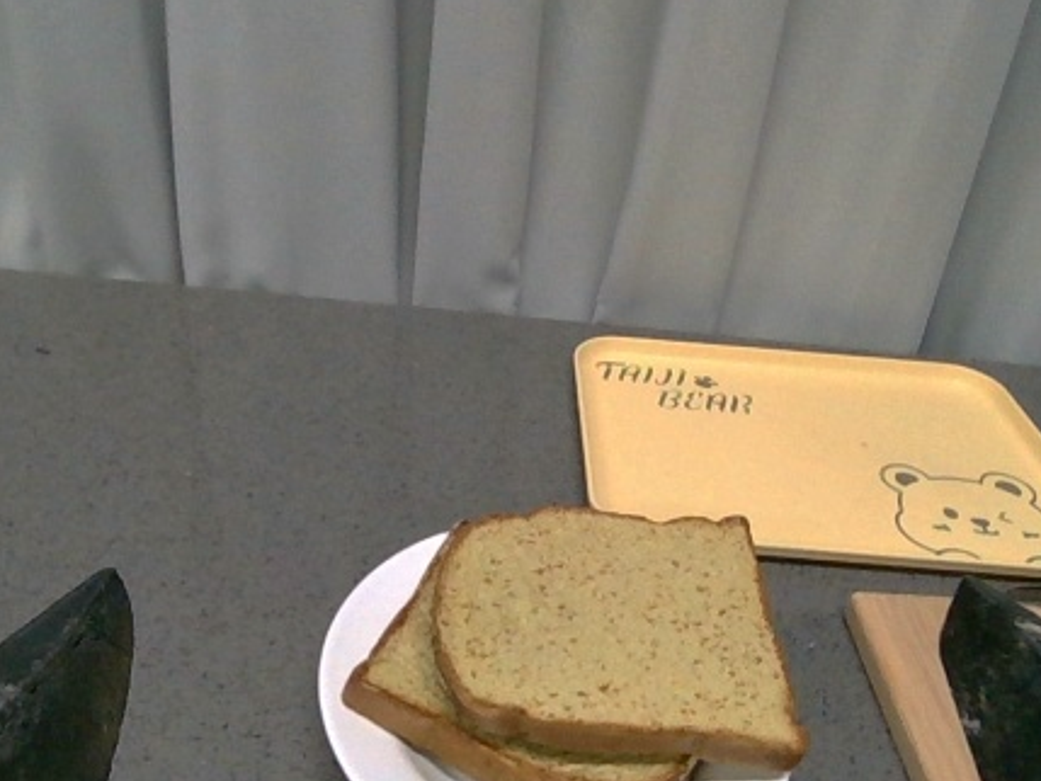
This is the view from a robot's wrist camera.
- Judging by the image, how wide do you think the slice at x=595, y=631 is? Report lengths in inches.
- about 5.6 inches
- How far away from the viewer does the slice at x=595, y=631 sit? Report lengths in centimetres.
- about 38.8 centimetres
